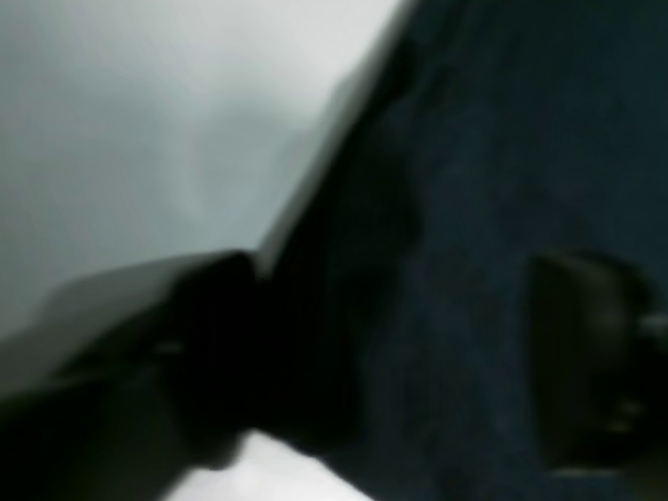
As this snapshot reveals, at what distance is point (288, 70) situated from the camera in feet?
0.449

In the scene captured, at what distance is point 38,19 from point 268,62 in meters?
0.048

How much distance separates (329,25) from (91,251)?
8.2 centimetres

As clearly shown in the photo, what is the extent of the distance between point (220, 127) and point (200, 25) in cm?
2.4

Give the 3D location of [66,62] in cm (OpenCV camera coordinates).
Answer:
(-5.5, -3.9, 11.8)

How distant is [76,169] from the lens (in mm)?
116

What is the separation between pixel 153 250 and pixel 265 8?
0.066 m

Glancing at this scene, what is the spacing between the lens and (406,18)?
153mm

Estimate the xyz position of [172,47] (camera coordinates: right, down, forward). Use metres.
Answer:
(-0.036, -0.046, 0.126)

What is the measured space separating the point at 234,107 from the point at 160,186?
0.086 feet

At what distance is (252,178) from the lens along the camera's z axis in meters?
0.130

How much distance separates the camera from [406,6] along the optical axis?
0.502 feet

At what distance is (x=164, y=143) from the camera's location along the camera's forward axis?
0.123 m

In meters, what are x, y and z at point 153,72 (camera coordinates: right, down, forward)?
(-0.039, -0.039, 0.124)

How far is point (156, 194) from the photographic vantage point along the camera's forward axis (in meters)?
0.122

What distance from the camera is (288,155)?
134 mm

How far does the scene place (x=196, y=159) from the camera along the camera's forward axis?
0.126 meters

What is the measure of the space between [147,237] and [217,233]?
0.015 metres
